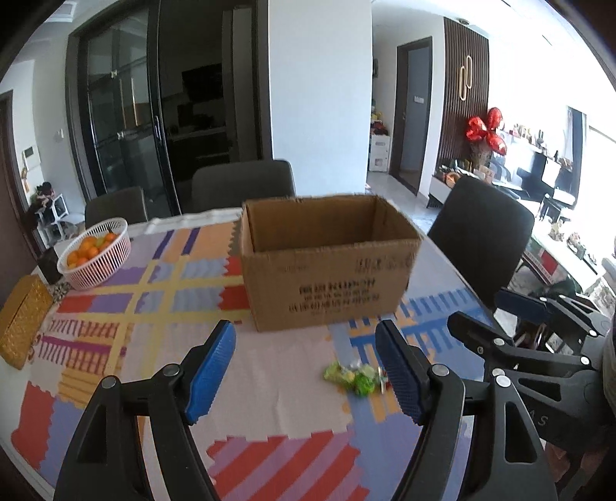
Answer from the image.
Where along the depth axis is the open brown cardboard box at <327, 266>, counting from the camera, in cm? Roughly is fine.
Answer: Somewhere near 28 centimeters.
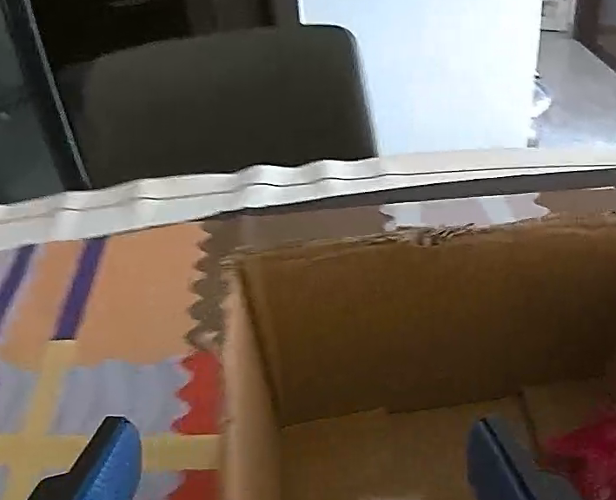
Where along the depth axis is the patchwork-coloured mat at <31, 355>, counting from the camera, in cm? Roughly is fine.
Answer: Somewhere near 40 centimeters.
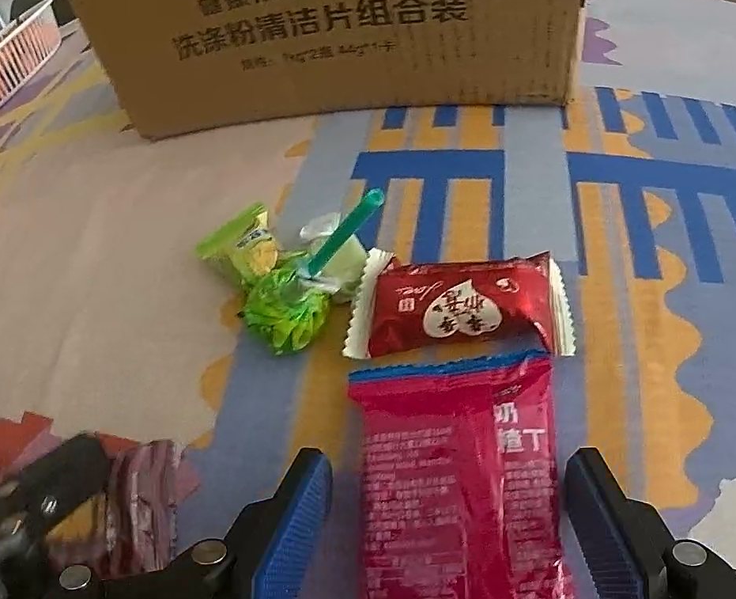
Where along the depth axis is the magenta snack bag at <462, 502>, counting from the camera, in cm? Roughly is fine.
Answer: Somewhere near 10 centimeters.
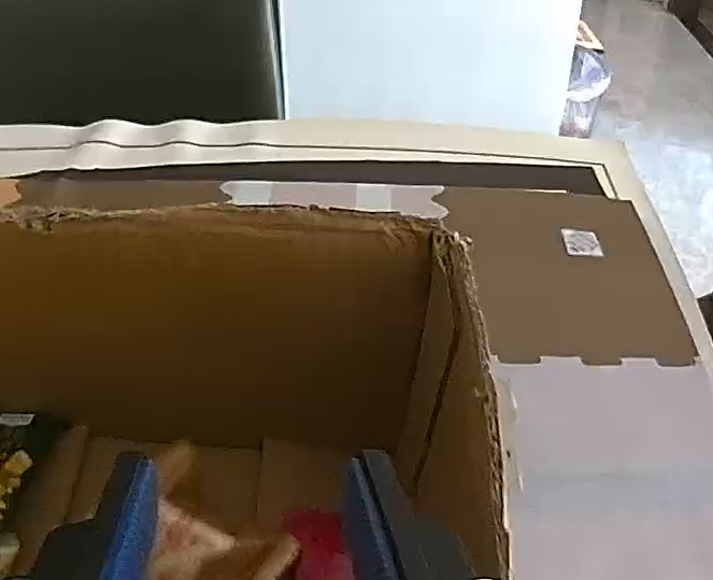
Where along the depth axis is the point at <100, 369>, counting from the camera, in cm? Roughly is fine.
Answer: Somewhere near 27 centimeters.
